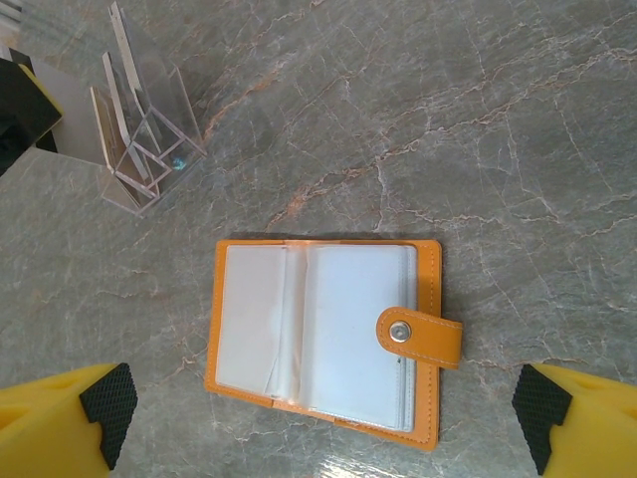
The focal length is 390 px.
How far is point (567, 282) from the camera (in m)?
0.169
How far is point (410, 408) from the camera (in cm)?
19.5
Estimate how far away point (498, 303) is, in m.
0.184
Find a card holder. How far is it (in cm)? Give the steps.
Position in the image: (318, 334)
Endpoints: (328, 420), (343, 240)
Apparent span = sqrt((343 - 328)^2 + (420 - 240)^2) = 181 px
Actual span: about 10.2 cm
Depth = focal length * actual span / apparent span = 390 * 10.2 / 181 = 22.0 cm
